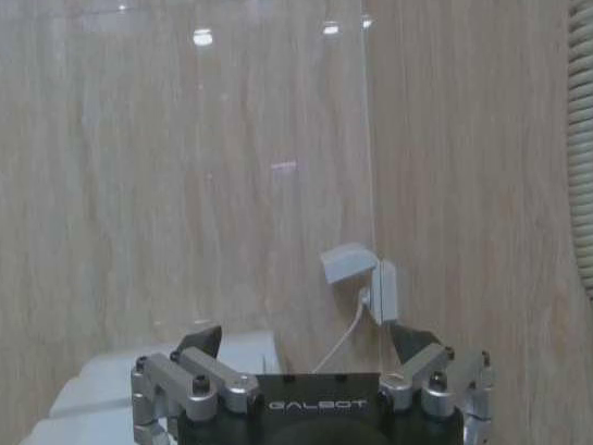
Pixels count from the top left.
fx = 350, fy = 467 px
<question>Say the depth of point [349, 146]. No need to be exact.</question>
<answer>about 889mm</answer>
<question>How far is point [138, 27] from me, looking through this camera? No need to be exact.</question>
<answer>about 854mm</answer>
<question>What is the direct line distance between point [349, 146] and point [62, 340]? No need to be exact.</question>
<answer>about 802mm</answer>
